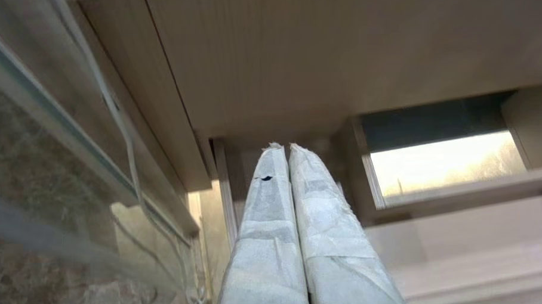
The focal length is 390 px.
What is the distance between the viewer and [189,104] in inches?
20.83

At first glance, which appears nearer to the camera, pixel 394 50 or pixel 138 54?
pixel 138 54

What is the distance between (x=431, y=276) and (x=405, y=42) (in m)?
0.48

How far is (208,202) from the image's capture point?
1.06m

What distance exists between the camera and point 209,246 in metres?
1.01

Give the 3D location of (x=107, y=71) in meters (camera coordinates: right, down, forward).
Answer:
(-0.170, -0.083, 0.396)

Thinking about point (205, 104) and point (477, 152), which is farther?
point (477, 152)

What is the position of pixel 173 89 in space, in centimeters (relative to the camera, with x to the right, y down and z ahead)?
(-12.5, -7.8, 48.7)

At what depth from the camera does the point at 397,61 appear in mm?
540

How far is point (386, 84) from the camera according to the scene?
59.5 centimetres

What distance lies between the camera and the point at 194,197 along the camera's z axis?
37.56 inches

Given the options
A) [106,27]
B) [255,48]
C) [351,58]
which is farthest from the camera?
[351,58]

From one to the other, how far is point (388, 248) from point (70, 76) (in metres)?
0.65

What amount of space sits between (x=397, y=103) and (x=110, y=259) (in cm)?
50.7

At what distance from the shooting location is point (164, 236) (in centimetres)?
67.0

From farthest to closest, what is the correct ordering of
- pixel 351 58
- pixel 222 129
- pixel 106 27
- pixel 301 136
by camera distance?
pixel 301 136 > pixel 222 129 > pixel 351 58 > pixel 106 27

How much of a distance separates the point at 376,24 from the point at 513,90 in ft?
1.89

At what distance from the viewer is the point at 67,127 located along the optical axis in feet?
1.17

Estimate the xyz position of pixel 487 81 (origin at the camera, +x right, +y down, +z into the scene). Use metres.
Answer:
(0.352, -0.115, 0.664)

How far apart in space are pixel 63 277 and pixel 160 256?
481 mm

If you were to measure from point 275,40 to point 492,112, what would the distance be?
0.70 meters

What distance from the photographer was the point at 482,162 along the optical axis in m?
0.89

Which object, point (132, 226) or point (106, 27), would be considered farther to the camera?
point (132, 226)
